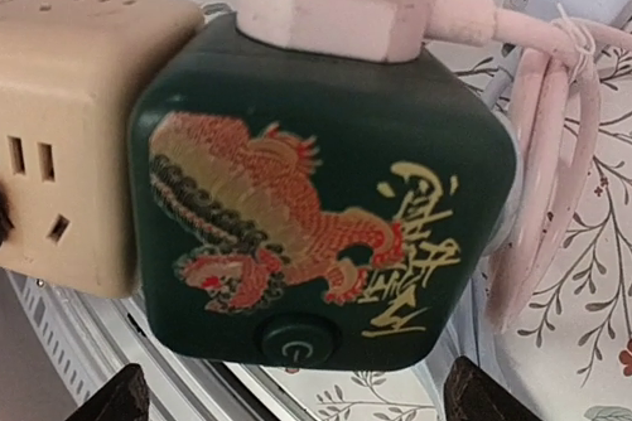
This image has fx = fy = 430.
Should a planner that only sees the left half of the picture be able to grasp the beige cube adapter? yes
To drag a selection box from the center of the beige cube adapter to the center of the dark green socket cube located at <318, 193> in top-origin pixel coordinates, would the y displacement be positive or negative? positive
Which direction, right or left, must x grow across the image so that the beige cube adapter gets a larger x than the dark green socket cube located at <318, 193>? left
